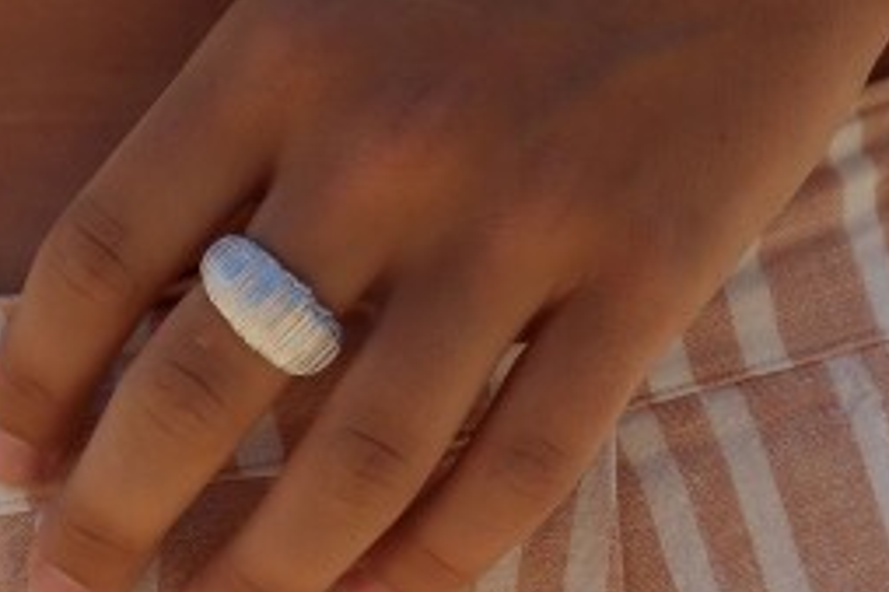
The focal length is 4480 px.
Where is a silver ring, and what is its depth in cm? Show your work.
Location: (271, 306)
Opposite edges: (211, 246), (327, 362)
Size in the image = √((327 - 211)² + (362 - 246)²) = 164 px
True size ≈ 2.2 cm
Depth = focal length · true size / size in the image = 4480 · 2.2 / 164 = 60.1 cm
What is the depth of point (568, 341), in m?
0.614
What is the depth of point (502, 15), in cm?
60.9
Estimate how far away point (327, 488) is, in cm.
61.4
